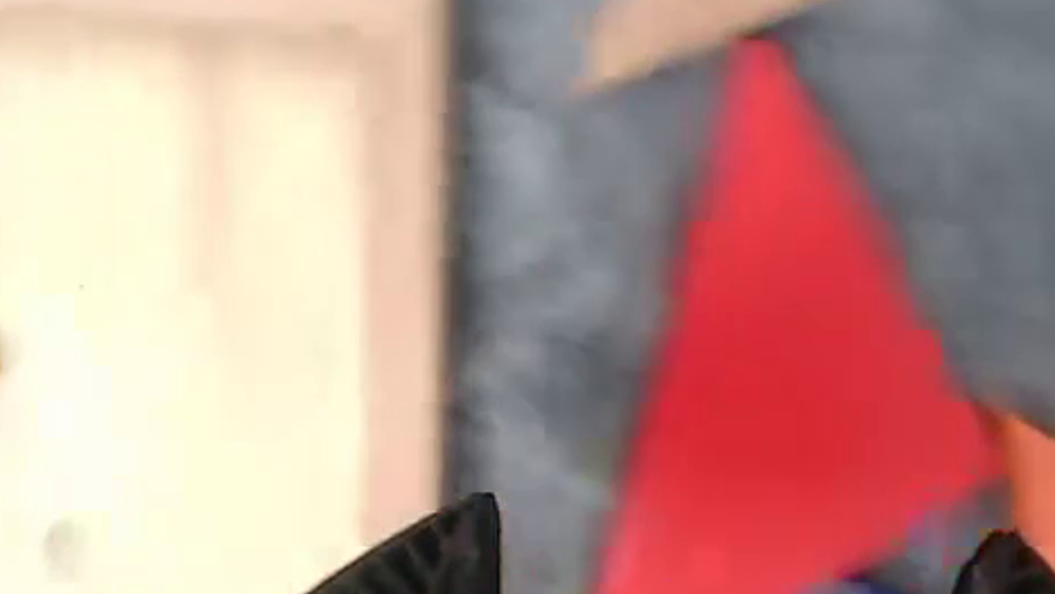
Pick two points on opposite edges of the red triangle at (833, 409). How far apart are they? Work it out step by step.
True size ~ 4.7 cm
Opposite edges: (661, 367), (996, 450)
Apparent size = sqrt((996 - 661)**2 + (450 - 367)**2) = 345 px
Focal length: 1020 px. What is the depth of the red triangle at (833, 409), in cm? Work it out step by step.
Distance from the camera = focal length * true size / apparent size = 1020 * 4.7 / 345 = 13.9 cm
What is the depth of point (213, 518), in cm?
15.1
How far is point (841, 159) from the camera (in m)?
0.14
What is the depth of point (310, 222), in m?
0.14
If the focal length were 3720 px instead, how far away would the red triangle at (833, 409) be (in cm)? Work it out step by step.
Distance from the camera = focal length * true size / apparent size = 3720 * 4.7 / 345 = 50.7 cm
